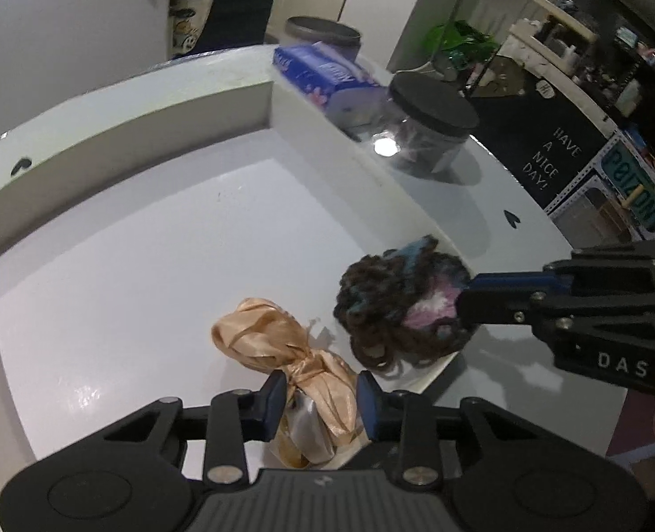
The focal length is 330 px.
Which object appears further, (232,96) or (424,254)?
(232,96)

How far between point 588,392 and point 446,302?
241 millimetres

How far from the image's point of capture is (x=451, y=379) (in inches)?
8.70

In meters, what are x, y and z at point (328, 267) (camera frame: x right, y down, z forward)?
(0.001, 0.001, 0.240)

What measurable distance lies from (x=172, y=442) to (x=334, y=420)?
3.58 inches

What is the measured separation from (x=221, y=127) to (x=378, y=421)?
28.0 cm

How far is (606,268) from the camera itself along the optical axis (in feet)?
0.40

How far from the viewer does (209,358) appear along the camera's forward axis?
0.605 feet

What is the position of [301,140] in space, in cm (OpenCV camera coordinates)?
(-2.3, -11.5, 28.7)

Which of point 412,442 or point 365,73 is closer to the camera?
point 412,442

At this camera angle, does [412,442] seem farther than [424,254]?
No

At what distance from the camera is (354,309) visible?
7.29 inches

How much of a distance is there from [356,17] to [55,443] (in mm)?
1950

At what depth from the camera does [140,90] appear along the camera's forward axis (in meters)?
0.31

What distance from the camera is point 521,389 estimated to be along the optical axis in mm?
231

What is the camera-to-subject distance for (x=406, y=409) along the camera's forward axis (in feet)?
0.29

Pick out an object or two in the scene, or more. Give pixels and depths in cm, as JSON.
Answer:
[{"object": "white tray", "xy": [124, 252], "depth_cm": 20.4}, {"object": "satin ribbon", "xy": [278, 339], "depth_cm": 16.7}]

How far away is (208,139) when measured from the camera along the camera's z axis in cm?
27.6
